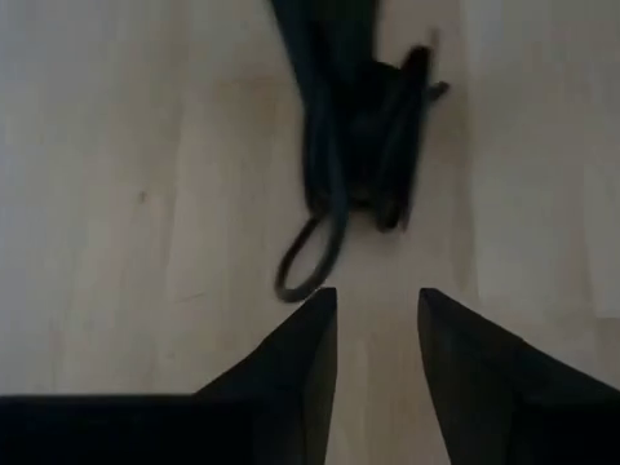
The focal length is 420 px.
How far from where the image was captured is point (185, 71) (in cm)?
20.6

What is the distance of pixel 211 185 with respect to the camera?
0.189 metres

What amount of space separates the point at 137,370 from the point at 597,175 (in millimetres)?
203

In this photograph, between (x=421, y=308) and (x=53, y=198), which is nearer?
(x=421, y=308)

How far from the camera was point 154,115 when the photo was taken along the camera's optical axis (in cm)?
20.2

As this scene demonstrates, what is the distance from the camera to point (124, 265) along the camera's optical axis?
0.613ft

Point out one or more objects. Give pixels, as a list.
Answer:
- cords (362,142)

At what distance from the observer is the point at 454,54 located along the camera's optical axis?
0.601 ft

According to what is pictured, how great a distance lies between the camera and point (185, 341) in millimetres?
174

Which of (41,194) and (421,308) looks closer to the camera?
(421,308)

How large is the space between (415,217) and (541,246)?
0.050m

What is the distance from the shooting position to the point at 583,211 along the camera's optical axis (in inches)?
6.20

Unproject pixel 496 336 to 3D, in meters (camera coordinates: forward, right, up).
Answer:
(0.075, 0.035, -0.019)

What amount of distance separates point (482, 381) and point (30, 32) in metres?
0.270

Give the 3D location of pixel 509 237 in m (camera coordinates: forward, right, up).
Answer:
(0.160, 0.079, -0.002)

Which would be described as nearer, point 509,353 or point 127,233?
point 509,353

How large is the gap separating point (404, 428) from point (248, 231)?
0.325 ft

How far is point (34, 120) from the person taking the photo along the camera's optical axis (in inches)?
8.42
